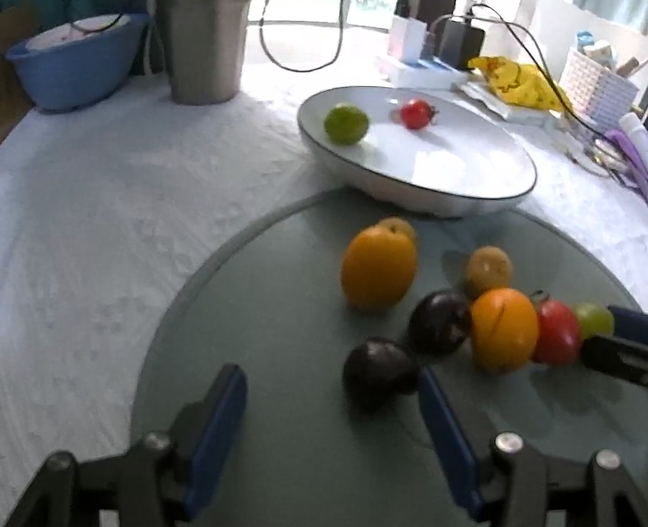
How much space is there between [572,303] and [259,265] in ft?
0.605

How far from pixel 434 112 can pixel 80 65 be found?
32.5cm

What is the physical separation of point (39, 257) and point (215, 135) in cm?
15.8

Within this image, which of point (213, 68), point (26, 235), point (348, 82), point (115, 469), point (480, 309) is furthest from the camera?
point (348, 82)

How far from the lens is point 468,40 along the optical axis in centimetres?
36.2

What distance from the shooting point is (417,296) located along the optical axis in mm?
170

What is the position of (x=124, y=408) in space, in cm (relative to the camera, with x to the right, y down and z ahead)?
(-7.9, 5.6, 11.6)

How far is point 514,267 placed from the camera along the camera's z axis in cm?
19.3

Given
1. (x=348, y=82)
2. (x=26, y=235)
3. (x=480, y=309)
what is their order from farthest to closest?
(x=348, y=82) > (x=26, y=235) > (x=480, y=309)

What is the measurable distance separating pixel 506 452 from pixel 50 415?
16.3 centimetres

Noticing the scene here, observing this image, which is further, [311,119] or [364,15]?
[364,15]

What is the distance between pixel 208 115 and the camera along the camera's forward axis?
27.9cm

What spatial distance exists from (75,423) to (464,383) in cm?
16.6

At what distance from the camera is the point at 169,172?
218 millimetres

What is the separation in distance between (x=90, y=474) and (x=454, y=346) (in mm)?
133

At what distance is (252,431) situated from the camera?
0.118 metres

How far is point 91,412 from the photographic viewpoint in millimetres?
111

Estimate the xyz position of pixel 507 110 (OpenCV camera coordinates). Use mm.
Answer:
(207, -178, 342)

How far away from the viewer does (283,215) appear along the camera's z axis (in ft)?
0.653

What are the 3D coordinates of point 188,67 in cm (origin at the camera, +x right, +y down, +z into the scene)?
(-11.9, -17.4, 26.4)

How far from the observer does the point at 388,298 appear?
14.5 cm

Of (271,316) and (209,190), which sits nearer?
(271,316)

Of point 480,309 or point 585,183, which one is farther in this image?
point 585,183
